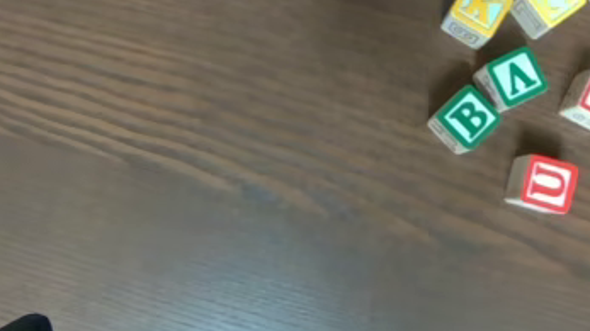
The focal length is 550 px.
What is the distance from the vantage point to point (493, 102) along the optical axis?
34.4 centimetres

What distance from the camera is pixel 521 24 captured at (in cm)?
35.9

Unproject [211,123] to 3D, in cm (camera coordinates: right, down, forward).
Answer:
(-5.4, -2.8, 36.8)

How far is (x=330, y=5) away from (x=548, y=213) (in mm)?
199

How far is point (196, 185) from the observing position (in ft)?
1.201

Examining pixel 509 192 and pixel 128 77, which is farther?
pixel 128 77

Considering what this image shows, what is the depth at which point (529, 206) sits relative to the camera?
0.334 meters

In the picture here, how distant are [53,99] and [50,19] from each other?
2.16 inches

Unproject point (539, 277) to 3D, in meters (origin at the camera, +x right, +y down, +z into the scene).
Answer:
(0.159, 0.073, 0.351)

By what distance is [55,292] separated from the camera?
36.7cm

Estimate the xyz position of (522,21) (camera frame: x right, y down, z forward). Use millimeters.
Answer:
(150, -95, 353)

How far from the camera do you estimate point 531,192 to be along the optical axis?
32.5 cm

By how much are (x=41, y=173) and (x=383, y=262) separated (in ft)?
0.760

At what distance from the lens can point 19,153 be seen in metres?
0.374

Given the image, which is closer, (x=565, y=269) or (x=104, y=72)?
(x=565, y=269)

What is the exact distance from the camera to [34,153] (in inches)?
14.69

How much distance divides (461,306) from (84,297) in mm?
244

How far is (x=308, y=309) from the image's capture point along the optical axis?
35.8 centimetres

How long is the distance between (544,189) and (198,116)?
224 millimetres

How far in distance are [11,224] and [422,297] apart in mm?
273

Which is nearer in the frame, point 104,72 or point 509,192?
point 509,192
